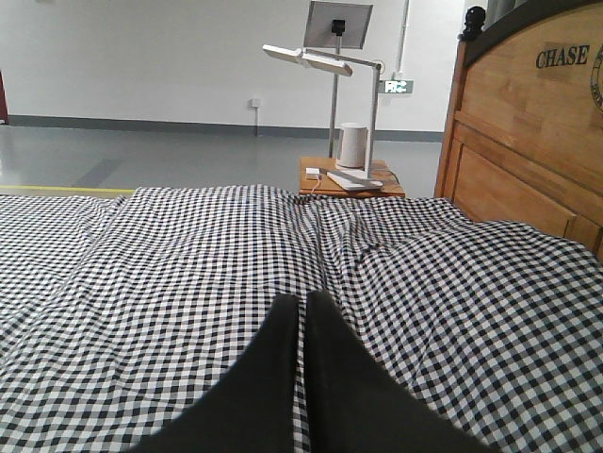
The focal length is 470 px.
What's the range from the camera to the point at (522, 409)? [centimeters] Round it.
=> 59 cm.
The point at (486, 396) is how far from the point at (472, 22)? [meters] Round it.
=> 1.07 m.
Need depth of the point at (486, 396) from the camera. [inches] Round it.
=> 25 in.
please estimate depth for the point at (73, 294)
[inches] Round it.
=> 34 in.
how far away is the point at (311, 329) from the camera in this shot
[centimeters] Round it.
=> 10 cm.
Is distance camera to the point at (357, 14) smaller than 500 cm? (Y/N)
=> Y.
